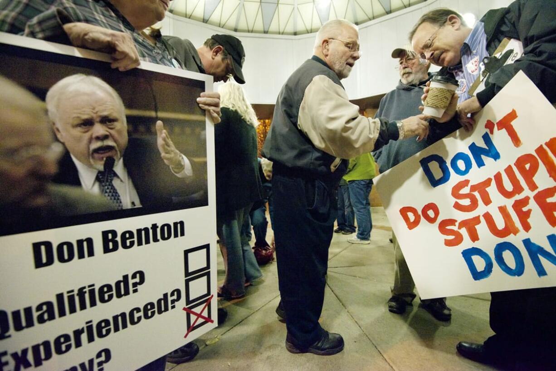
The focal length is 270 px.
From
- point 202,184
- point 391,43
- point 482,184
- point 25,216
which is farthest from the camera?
point 391,43

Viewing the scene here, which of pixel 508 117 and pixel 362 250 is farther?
pixel 362 250

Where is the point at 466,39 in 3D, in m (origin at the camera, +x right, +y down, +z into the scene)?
(0.95, -0.74, 1.37)

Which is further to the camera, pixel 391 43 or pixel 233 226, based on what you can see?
pixel 391 43

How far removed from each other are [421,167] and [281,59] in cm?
813

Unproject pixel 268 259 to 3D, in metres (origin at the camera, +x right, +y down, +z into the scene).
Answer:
(-0.10, 0.81, 2.96)

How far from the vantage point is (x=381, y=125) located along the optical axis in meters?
1.26

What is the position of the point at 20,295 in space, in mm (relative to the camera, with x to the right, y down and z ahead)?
(-567, 243, 595)

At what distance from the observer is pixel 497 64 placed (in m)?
1.15

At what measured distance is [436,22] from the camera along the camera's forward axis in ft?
4.73

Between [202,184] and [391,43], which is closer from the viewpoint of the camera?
[202,184]

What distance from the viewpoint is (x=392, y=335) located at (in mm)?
1628

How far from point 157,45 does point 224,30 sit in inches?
324

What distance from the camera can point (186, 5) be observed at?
7352mm

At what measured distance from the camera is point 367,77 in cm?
750

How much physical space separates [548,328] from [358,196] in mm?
2631

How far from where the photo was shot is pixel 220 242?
6.77ft

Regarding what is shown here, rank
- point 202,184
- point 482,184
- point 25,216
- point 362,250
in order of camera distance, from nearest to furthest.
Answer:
point 25,216
point 202,184
point 482,184
point 362,250

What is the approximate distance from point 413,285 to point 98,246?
1.97 m

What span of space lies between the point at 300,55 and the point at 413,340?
335 inches

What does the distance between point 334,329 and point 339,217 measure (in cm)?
295

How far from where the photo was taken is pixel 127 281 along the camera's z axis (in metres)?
0.75

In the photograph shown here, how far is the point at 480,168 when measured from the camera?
114cm
